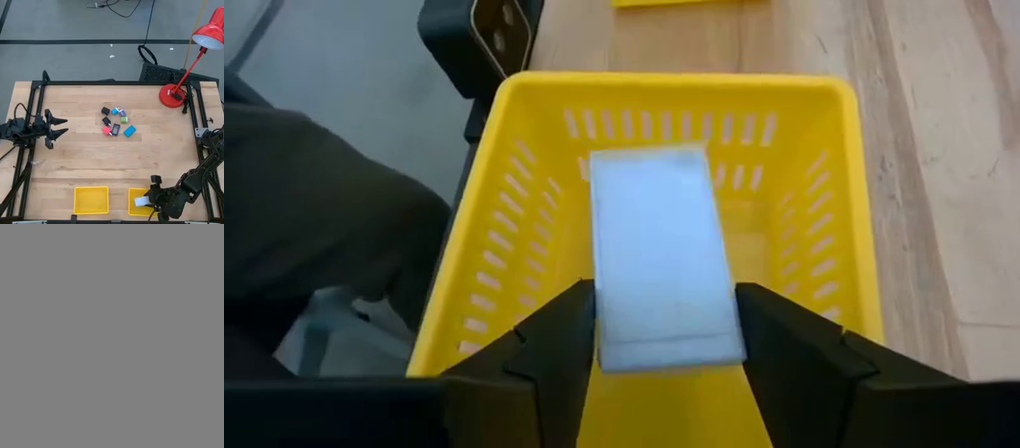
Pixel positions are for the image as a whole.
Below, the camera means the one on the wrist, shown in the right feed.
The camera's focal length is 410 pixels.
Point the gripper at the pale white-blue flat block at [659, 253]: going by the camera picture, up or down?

Up.

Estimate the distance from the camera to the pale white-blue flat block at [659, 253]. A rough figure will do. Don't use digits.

Ten centimetres.

